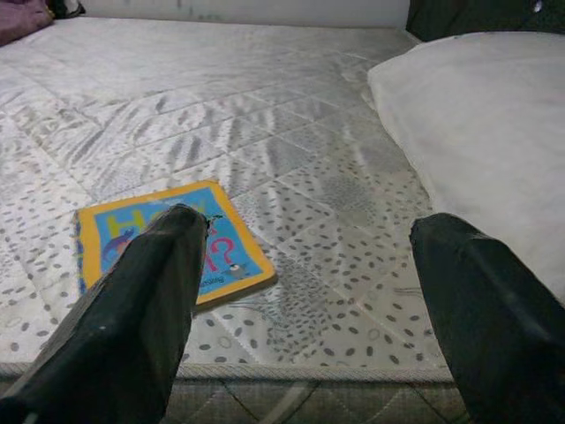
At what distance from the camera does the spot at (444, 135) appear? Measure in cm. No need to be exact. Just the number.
44

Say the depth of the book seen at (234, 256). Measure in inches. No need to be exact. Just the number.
15

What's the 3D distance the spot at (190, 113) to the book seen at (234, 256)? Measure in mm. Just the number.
390

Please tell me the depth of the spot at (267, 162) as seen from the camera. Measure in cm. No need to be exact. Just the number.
53

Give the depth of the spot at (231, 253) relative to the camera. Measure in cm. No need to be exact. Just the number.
37

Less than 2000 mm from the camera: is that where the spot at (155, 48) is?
yes

